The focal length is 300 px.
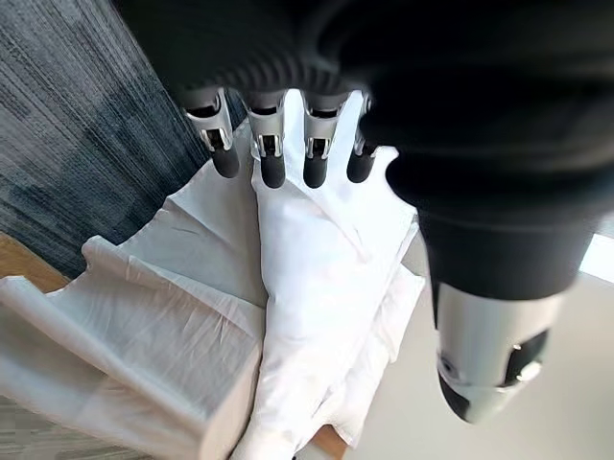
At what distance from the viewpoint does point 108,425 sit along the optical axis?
0.355 metres

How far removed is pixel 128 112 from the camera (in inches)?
24.95

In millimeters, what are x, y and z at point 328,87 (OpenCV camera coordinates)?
(4, -41, 76)

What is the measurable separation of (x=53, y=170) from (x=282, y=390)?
1.937 feet

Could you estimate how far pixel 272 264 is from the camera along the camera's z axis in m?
0.436

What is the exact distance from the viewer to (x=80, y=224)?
64.9cm

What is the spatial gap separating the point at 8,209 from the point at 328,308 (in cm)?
60.6

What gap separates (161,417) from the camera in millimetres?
369

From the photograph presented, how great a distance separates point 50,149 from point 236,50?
0.687 m

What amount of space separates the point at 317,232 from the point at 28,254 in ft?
1.853

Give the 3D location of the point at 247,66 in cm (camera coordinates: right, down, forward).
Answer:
(-1.6, -4.3, 7.2)

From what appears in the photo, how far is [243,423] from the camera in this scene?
418 mm

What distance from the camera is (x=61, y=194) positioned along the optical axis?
59.9cm

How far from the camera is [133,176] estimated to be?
704 mm

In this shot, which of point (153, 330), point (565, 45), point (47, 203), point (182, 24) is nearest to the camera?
point (565, 45)

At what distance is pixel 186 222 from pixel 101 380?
0.245 m

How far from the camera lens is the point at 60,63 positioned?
1.663ft

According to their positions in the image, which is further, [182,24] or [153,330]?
[153,330]

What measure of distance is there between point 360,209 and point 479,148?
0.441m

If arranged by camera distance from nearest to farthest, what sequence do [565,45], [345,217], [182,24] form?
[565,45] < [182,24] < [345,217]

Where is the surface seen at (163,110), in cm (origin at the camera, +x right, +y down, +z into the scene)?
(-34.7, -31.7, 69.5)

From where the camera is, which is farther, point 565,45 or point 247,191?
point 247,191

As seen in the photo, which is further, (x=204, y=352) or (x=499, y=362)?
(x=204, y=352)
